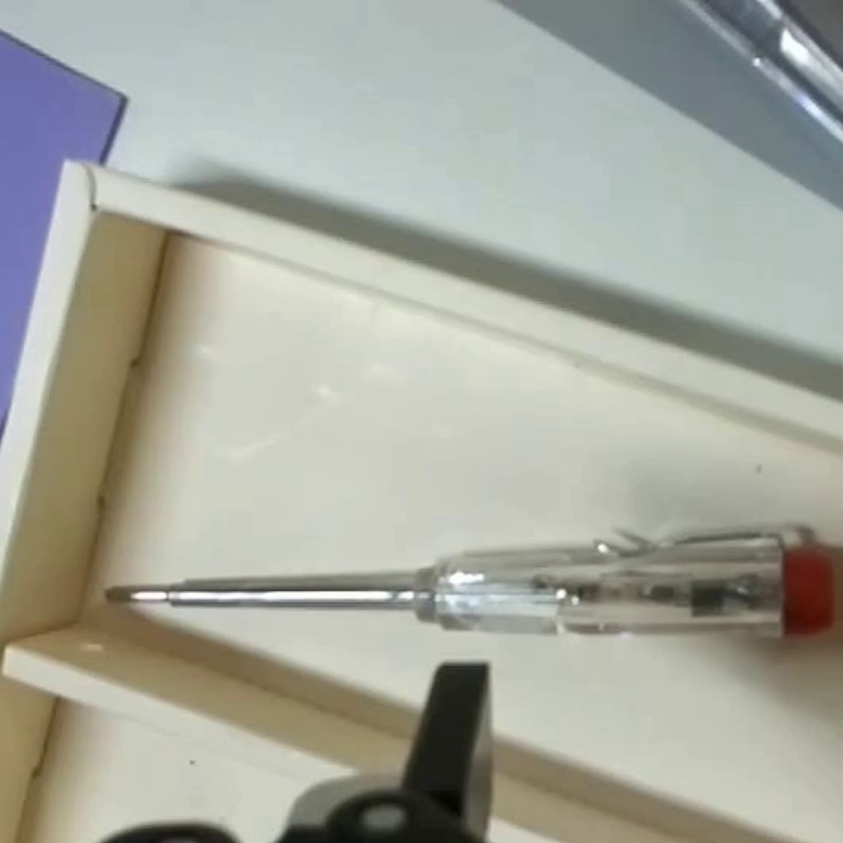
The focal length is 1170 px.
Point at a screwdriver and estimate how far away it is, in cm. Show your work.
Location: (474, 595)
Edges: (184, 580), (839, 580)
Span in the image = 839 - 184 = 655 px
Real span ≈ 12.7 cm
Depth = focal length · real span / span in the image = 1170 · 12.7 / 655 = 22.7 cm
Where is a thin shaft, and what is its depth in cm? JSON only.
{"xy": [282, 592], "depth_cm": 22.9}
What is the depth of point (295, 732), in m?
0.23
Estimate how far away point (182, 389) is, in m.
0.23
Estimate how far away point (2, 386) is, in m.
0.23
